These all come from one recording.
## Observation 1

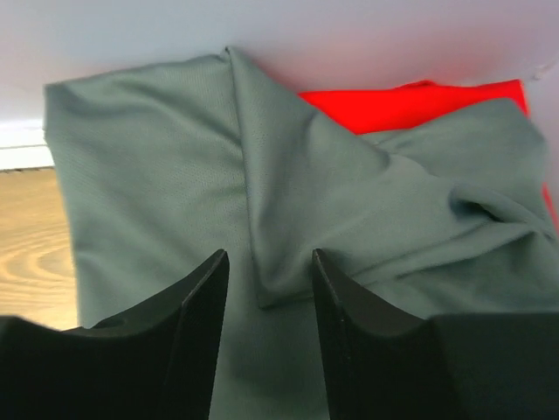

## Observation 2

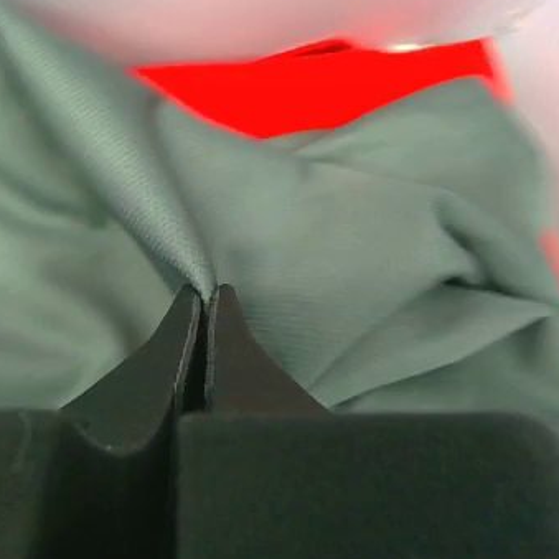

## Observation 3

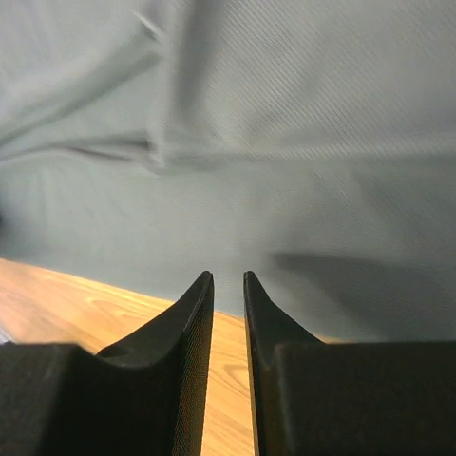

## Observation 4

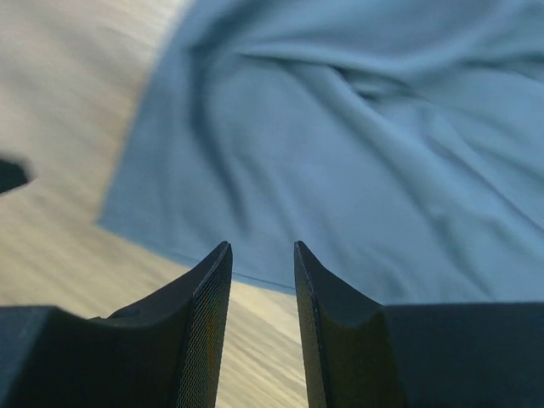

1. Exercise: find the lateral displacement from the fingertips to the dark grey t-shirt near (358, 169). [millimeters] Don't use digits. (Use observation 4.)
Right sixty-one millimetres.
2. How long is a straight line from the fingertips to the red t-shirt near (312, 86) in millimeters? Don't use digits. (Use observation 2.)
Eighty-one millimetres.
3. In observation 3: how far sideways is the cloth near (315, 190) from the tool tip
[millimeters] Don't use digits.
Right thirty-four millimetres.
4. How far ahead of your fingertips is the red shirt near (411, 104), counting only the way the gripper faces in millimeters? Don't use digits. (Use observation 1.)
Ninety-one millimetres.
